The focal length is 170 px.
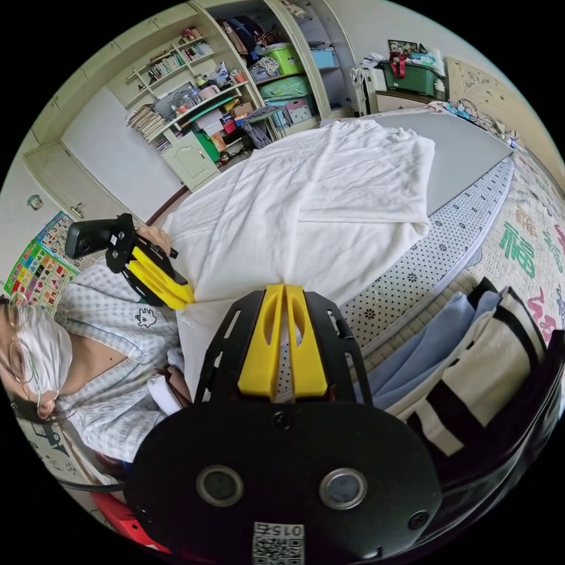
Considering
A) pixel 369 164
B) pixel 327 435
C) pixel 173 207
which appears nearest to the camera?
pixel 327 435

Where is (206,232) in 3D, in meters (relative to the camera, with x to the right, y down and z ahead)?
(-0.148, -0.098, 0.307)

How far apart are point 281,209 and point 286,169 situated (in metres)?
0.14

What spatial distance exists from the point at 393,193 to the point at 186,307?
1.095 feet

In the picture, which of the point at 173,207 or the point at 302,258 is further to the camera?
the point at 173,207

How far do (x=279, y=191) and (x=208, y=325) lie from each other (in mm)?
244

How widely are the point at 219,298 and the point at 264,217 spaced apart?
0.14 metres

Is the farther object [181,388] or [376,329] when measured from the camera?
[181,388]

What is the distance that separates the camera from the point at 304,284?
0.615 feet

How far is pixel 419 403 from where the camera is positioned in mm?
74

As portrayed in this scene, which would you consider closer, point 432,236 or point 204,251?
point 432,236

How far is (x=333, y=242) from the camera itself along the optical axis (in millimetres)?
200

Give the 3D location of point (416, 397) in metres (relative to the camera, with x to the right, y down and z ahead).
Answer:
(0.094, 0.079, 0.080)

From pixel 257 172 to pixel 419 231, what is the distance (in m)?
0.36

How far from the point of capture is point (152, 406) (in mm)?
240

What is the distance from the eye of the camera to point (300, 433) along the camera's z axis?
39mm

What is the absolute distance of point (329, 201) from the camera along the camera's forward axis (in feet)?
0.75

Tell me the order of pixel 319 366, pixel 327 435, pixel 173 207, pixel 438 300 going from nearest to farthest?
pixel 327 435 → pixel 319 366 → pixel 438 300 → pixel 173 207

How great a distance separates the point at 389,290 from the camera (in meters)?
0.16

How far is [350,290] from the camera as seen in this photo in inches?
6.82

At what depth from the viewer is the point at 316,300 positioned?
0.339 feet

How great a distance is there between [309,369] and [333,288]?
0.411ft

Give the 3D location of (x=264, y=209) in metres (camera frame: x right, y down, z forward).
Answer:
(-0.029, -0.121, 0.268)
